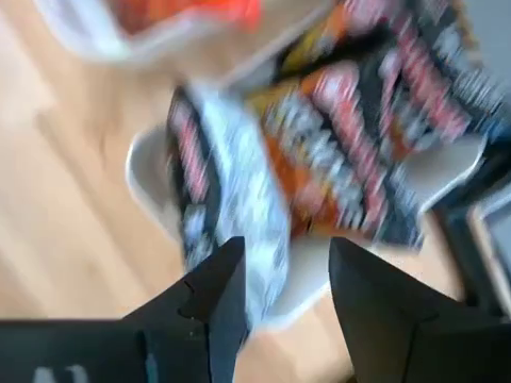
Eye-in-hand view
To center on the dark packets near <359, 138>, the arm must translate right.
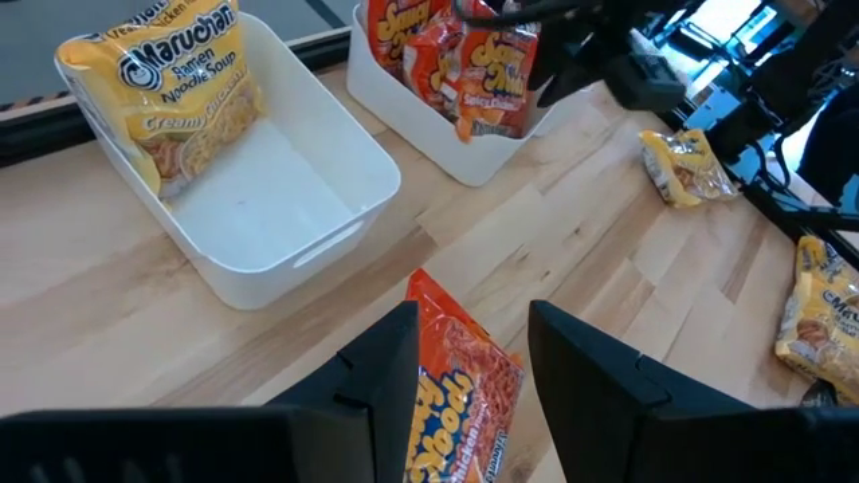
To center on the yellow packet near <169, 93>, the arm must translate left.
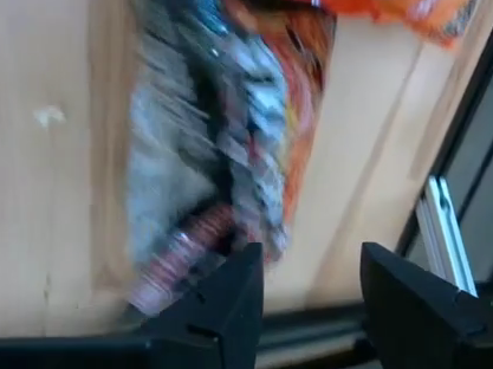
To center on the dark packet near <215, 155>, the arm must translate left.
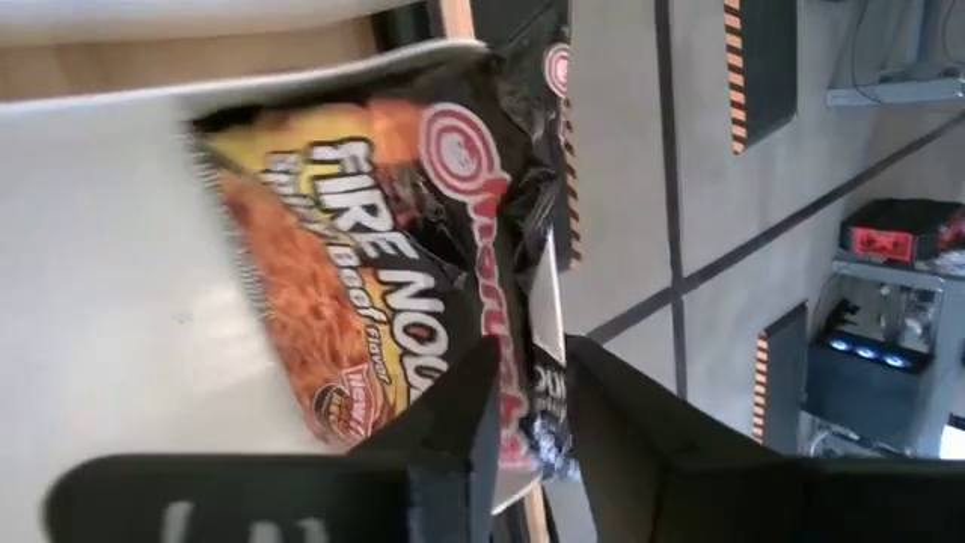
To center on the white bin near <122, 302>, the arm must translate left.
